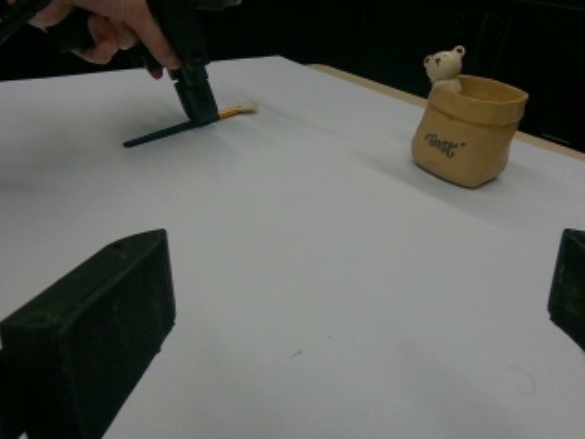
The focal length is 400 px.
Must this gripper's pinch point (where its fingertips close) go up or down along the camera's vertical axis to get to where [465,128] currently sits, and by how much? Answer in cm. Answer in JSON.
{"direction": "up", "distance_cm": 7.9}

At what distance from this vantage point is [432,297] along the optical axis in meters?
0.22

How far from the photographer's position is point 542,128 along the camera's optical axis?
1.76 meters

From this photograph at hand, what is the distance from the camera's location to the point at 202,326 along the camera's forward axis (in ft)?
0.67

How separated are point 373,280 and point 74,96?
43.4 centimetres

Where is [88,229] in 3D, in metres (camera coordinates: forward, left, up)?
(0.271, 0.132, -0.007)

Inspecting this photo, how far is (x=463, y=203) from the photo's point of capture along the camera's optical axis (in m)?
0.31

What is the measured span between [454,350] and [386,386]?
0.04 meters

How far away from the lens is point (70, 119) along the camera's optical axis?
426 mm

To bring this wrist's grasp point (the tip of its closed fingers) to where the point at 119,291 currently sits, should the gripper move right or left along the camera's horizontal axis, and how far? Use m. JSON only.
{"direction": "left", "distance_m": 0.048}

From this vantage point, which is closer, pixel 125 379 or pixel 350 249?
pixel 125 379

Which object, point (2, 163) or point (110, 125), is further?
point (110, 125)

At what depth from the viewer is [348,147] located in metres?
0.40

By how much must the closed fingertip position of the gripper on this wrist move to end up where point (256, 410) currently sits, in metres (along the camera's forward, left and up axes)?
(0.056, 0.033, -0.073)

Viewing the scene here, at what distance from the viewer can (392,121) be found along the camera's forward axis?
463 mm

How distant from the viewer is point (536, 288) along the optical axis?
22.9 cm

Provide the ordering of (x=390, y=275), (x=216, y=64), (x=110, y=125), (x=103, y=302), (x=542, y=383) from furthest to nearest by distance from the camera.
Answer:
(x=216, y=64)
(x=110, y=125)
(x=390, y=275)
(x=542, y=383)
(x=103, y=302)

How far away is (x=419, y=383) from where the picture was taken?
0.580 ft

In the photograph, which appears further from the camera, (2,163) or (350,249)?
(2,163)

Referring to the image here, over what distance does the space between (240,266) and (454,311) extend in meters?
0.13

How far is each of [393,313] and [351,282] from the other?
0.03m

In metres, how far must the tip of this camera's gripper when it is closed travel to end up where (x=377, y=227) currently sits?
0.17

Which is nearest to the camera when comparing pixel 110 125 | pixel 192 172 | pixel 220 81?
pixel 192 172

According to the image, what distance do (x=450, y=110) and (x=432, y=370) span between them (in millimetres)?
214

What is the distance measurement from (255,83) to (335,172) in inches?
11.13

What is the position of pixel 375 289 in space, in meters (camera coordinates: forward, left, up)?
(0.227, -0.048, -0.041)

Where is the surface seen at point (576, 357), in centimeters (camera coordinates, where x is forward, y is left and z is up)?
(18.7, -14.3, -7.0)
